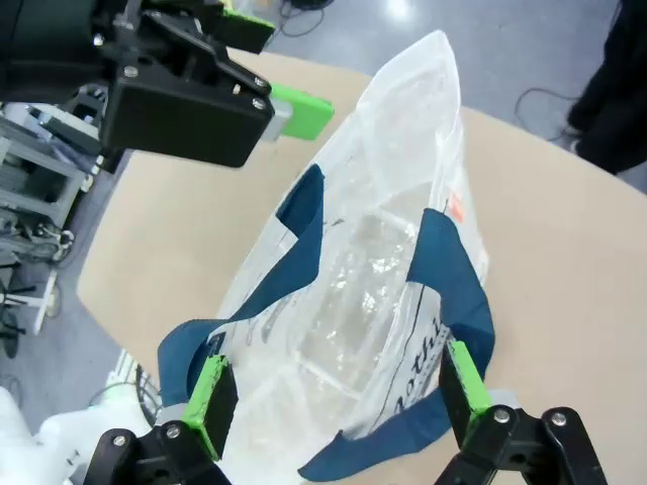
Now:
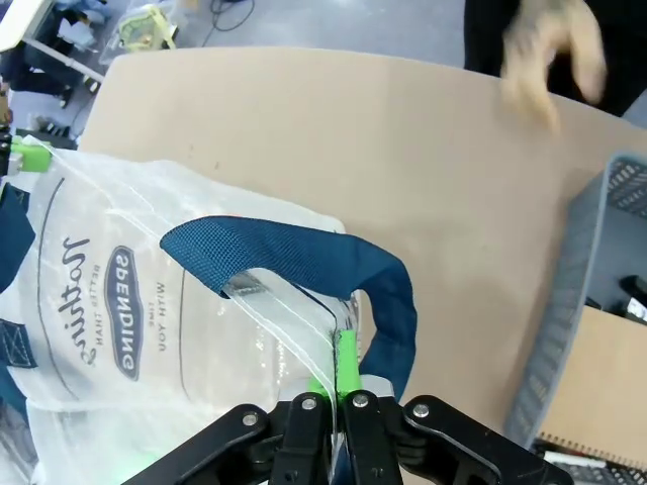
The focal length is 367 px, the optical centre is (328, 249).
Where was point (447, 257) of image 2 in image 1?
[500, 296]
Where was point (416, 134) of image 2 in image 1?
[489, 186]
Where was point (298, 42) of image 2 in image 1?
[362, 62]
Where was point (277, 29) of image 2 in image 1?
[343, 45]
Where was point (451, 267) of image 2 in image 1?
[502, 306]
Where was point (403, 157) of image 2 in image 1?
[476, 203]
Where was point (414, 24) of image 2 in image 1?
[476, 65]
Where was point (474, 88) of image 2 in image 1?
[545, 154]
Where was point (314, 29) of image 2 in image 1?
[380, 52]
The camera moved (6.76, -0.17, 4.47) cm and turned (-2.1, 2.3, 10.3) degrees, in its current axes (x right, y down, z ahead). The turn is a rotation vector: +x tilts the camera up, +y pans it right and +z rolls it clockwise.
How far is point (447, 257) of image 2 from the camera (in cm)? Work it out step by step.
Same point in image 1: (500, 296)
Lens distortion: too large to triangulate
Depth ≈ 34.2 cm
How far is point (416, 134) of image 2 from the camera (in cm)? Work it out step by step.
Same point in image 1: (489, 186)
Lens distortion: too large to triangulate
Depth ≈ 36.9 cm
